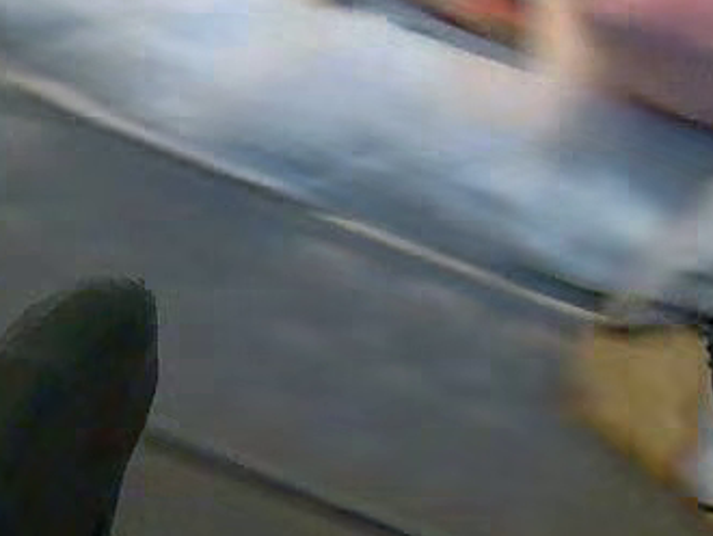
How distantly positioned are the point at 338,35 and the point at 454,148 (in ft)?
0.345

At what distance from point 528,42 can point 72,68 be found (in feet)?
0.984

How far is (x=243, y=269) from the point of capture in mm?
580

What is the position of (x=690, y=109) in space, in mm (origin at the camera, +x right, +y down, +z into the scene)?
(194, -92, 513)

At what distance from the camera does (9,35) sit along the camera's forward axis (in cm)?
55.4

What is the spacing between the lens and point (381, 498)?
2.117 feet

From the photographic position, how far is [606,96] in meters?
0.554

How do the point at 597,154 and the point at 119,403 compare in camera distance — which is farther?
the point at 597,154

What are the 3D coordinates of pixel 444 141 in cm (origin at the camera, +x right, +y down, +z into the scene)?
(5.3, -7.6, 53.5)

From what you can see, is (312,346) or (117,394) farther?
(312,346)

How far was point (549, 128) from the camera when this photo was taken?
54.7cm

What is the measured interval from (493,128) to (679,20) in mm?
124

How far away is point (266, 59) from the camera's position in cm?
54.5

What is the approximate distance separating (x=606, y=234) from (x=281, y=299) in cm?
20.9

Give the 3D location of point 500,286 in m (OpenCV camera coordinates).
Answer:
(0.088, 0.012, 0.545)

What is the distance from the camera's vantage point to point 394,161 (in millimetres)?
536

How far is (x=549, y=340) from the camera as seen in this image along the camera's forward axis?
1.804 ft

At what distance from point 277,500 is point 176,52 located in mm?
340

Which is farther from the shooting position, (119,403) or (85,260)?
(85,260)

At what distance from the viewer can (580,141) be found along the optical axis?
0.543m

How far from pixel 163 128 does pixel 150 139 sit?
11mm
